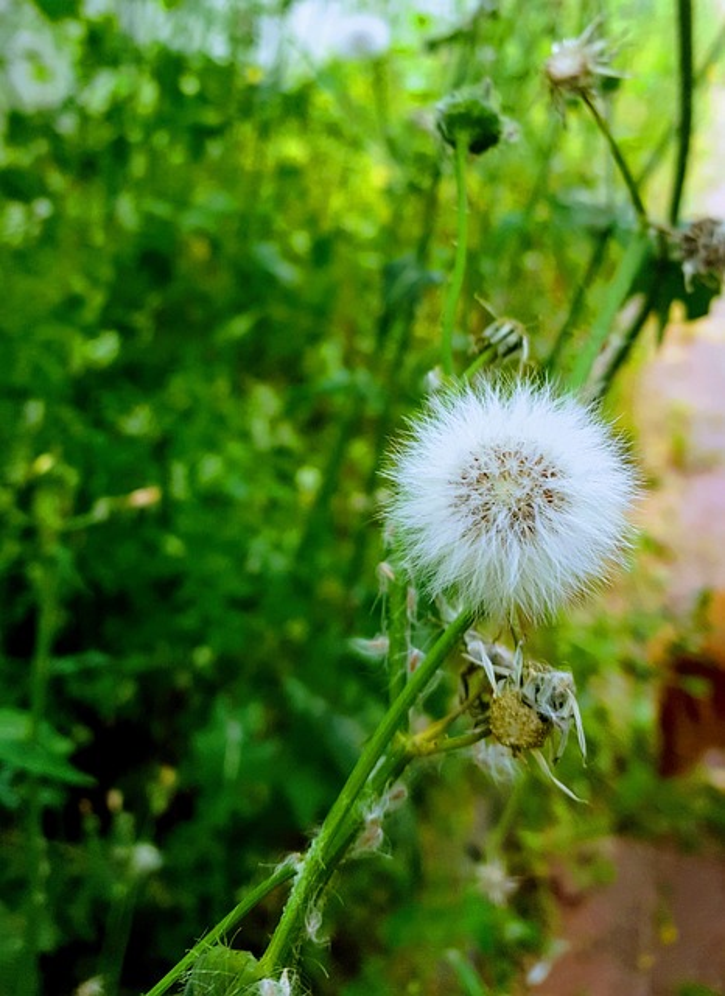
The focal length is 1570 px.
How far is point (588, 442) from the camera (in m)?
0.20
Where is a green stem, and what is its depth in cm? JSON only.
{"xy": [349, 802], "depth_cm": 19.2}
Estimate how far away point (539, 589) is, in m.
0.20
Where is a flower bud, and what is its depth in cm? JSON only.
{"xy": [470, 119], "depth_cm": 23.8}
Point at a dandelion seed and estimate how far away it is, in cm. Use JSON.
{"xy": [509, 498], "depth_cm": 20.0}
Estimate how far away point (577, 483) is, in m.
0.20
